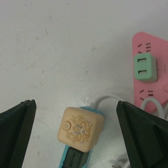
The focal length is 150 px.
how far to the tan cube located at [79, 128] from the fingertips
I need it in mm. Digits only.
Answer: 98
